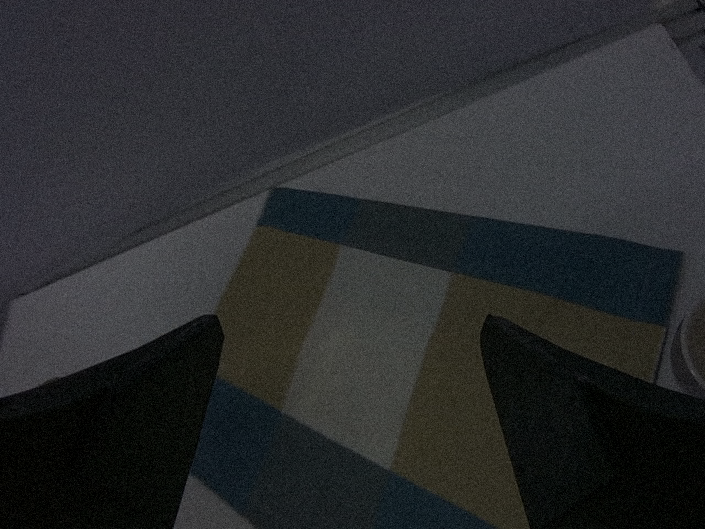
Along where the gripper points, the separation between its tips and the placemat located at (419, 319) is 160 mm.
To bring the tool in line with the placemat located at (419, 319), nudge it right.
